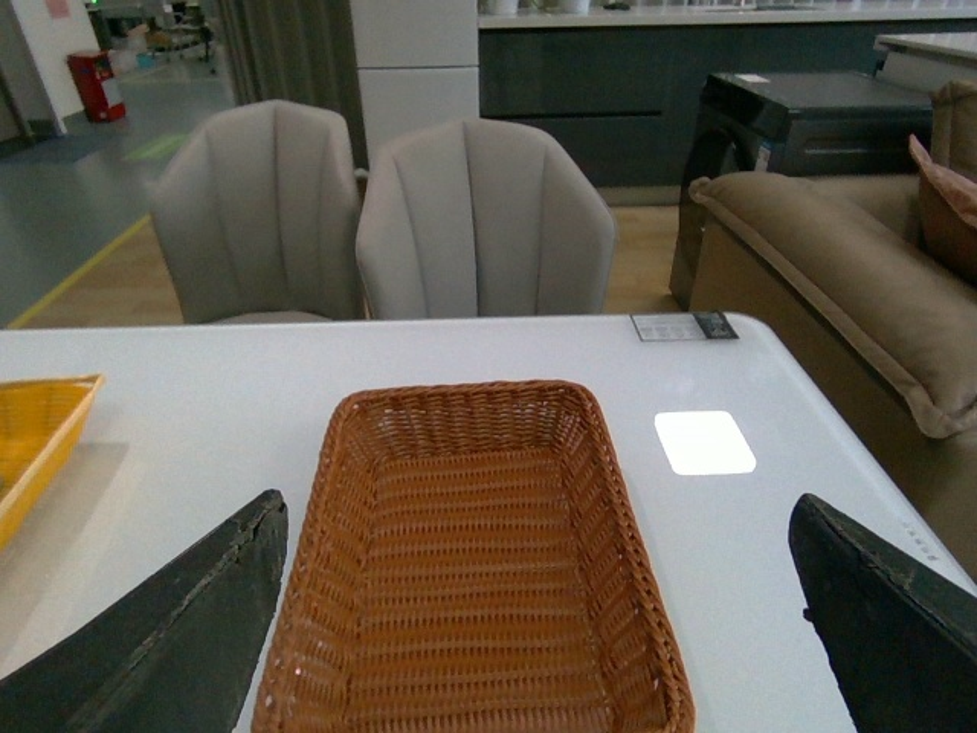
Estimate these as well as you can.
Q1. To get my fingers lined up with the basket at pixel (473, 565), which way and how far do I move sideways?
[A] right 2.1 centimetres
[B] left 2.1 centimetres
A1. B

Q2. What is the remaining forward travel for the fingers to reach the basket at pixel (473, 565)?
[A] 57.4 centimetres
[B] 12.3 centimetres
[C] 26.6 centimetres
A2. C

